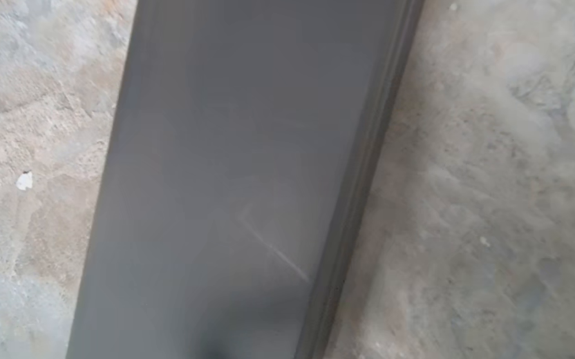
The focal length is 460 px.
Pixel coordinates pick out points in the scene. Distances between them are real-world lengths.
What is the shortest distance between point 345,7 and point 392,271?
0.066 m

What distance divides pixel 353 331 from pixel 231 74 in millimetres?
73

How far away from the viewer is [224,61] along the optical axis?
0.116m

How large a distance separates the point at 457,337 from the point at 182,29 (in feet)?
0.338

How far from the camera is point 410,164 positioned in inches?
4.81

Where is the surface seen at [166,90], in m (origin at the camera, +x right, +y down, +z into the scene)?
(-0.033, -0.023, 0.125)

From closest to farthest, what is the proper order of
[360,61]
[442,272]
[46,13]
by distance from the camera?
[360,61]
[442,272]
[46,13]

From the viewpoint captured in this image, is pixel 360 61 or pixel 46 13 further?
pixel 46 13

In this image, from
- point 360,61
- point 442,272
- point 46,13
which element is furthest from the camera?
point 46,13

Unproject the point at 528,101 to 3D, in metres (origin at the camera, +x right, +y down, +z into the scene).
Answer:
(0.058, -0.018, 0.109)

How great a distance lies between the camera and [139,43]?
128 millimetres

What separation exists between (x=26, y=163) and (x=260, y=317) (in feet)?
0.416

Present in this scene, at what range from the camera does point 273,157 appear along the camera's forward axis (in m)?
0.111

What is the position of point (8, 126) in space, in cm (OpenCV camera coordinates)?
(-11.3, -2.1, 19.1)

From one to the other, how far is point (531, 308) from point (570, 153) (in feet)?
0.117

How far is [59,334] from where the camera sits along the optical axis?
0.606ft

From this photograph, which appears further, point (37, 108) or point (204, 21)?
point (37, 108)

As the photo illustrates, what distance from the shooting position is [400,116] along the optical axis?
12.2 centimetres

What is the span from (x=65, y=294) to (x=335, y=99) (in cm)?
13.5

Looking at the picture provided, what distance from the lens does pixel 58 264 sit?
182 mm

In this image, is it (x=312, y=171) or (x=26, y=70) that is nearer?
(x=312, y=171)

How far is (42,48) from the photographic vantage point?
18.0 centimetres

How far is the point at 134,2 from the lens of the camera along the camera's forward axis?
0.159 meters
